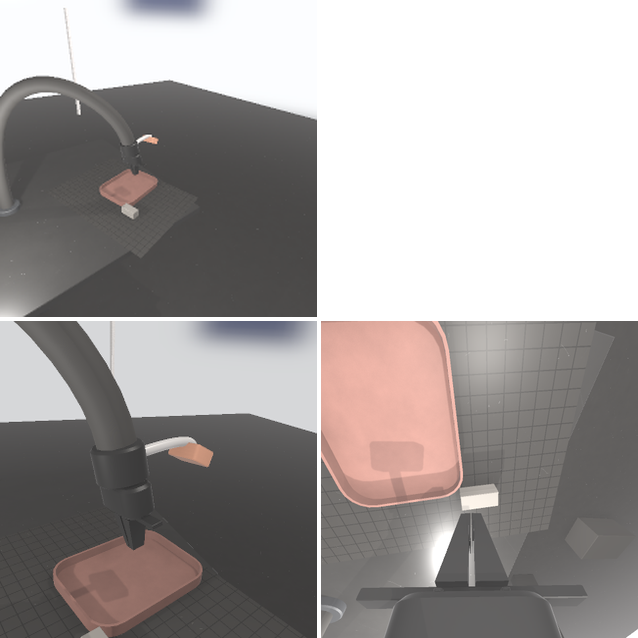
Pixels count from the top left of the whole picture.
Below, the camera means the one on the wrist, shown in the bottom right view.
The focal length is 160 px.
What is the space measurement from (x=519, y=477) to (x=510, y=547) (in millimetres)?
200

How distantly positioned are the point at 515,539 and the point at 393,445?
335 mm

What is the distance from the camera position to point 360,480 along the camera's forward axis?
0.806ft

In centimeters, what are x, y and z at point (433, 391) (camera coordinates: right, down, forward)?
(-6.6, -12.1, 21.1)

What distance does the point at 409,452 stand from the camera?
24.1 cm

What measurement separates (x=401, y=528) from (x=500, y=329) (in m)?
0.361

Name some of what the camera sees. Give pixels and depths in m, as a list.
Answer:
- box (479, 497): 0.271 m
- tray (372, 404): 0.203 m

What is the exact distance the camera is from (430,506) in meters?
0.298

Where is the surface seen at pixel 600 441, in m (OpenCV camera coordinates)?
(0.850, -0.269, 1.160)

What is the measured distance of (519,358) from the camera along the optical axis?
0.712 ft

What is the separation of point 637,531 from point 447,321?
2.466 metres

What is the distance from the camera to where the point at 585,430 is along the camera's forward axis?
109.5 centimetres

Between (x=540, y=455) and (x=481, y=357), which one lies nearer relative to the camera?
(x=481, y=357)

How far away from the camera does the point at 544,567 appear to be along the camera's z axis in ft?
5.858

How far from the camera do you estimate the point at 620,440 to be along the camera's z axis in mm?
1190

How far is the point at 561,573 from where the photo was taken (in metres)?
1.917
